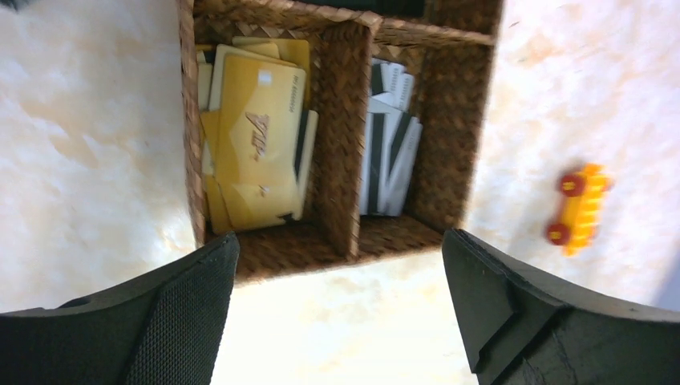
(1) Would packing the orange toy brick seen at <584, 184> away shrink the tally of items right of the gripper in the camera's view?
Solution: yes
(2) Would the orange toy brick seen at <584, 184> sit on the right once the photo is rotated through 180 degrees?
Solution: no
